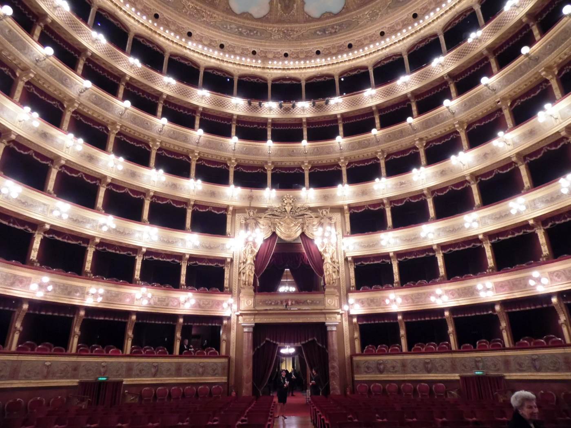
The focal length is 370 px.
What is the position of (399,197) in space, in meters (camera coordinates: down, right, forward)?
(-0.81, 5.62, 18.23)

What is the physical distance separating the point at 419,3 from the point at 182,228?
1718cm

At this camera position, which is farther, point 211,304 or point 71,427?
point 211,304

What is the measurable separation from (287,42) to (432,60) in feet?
28.5

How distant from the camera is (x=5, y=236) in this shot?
13.6m

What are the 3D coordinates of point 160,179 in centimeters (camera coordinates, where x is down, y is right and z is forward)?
(-162, -593, 1761)

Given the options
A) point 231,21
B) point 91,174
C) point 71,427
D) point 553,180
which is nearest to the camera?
point 71,427

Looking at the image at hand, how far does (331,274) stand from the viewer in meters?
17.1

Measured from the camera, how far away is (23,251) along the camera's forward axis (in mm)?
13945

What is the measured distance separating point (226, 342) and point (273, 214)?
627cm

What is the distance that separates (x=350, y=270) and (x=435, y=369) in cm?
550

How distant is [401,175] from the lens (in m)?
18.1

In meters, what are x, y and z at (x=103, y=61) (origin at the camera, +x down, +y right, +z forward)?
(-6.98, -8.32, 16.97)

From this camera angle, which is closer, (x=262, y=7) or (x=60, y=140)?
(x=60, y=140)

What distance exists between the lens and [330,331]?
638 inches

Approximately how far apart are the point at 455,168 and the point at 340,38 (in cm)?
1083

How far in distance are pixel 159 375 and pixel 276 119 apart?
14.1 metres

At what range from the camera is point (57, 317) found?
47.8 feet

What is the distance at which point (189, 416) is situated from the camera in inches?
289

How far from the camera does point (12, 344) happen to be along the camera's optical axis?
12.0 m

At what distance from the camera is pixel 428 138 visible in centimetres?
1827

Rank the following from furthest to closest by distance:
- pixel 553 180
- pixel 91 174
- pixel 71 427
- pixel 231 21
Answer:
pixel 231 21, pixel 91 174, pixel 553 180, pixel 71 427

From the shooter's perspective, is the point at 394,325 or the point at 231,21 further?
the point at 231,21
